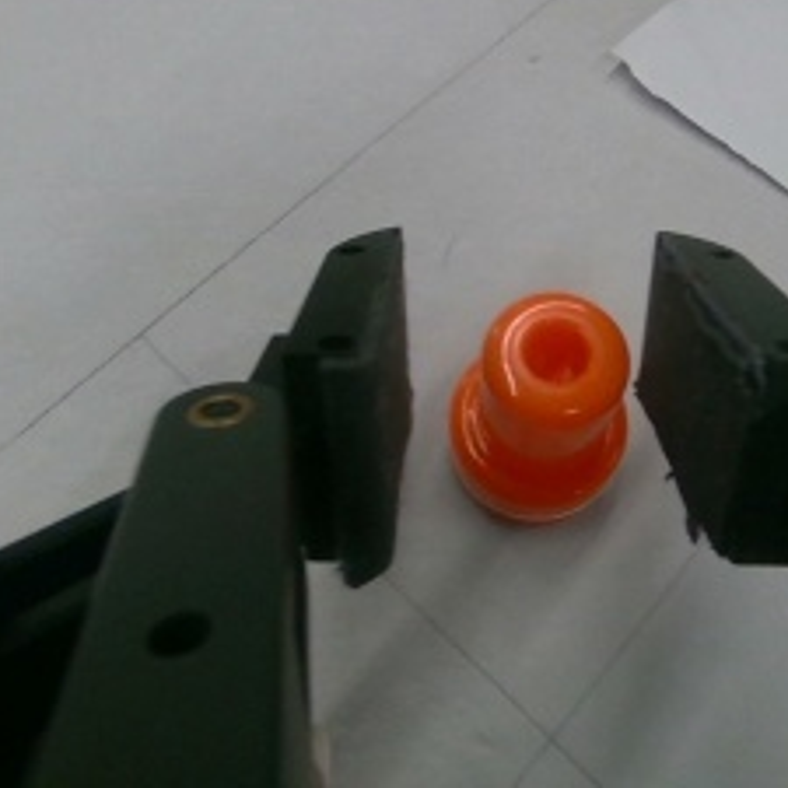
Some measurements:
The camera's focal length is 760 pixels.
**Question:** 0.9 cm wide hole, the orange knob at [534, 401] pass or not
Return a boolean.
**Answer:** false

